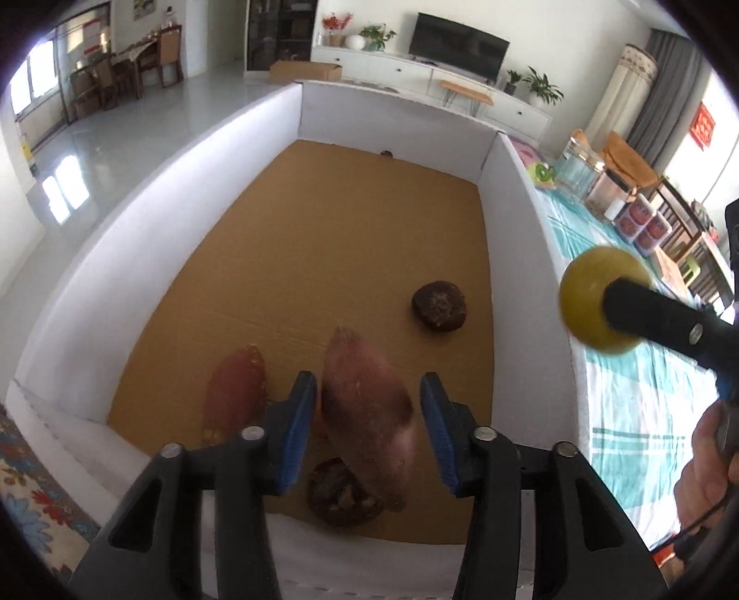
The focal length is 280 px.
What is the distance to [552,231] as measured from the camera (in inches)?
7.56

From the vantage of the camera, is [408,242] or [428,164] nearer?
[408,242]

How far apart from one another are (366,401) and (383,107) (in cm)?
38.1

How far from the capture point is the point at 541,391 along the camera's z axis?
149mm

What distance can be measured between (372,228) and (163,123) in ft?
8.149

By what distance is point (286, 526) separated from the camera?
132 mm

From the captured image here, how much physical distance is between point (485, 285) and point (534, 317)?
0.307ft

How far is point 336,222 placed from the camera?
0.931ft

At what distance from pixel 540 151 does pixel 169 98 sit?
12.877ft

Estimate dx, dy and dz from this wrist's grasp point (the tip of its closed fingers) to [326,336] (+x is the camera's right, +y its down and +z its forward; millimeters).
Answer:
(-30, -12, 84)

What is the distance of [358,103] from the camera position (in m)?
0.323

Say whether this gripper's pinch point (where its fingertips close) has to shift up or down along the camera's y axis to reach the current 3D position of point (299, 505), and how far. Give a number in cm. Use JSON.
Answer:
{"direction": "down", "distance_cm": 9.1}

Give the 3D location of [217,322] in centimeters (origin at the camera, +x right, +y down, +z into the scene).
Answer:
(-11.7, 1.3, 20.4)

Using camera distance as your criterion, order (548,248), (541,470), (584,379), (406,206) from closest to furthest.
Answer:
(541,470) → (584,379) → (548,248) → (406,206)

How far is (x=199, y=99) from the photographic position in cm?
180.6

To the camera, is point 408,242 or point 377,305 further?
point 408,242

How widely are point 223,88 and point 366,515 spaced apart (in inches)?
128.48

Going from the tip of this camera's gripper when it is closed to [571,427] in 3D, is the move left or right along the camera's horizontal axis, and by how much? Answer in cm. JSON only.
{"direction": "right", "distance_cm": 10.8}

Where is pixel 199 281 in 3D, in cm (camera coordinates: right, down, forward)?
(-14.6, -2.1, 22.0)

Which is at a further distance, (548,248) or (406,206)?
(406,206)

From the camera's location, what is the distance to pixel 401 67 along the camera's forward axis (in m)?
1.904

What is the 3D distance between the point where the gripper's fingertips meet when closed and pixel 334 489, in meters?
0.072

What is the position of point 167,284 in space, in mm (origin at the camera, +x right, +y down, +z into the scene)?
(-173, -19, 205)

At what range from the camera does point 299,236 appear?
266mm

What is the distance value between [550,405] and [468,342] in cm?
10.2

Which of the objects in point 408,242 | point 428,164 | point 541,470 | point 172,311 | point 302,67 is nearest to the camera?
point 541,470

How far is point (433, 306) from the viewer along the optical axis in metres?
0.224
